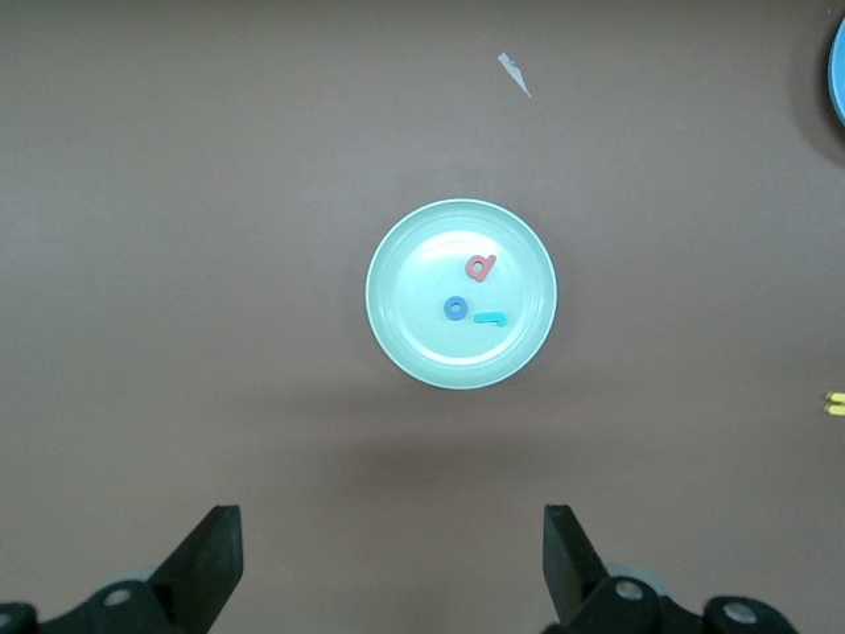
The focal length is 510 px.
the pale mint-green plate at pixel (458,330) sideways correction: Right by 4 cm
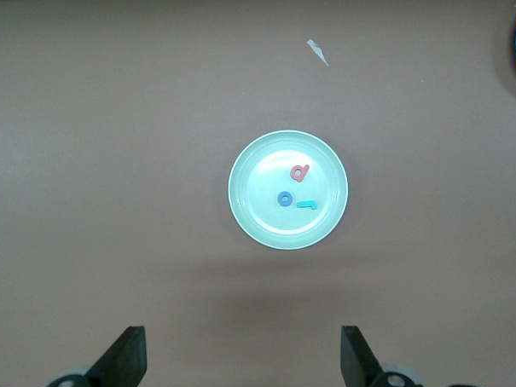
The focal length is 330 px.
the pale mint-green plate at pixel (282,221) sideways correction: Right by 4 cm
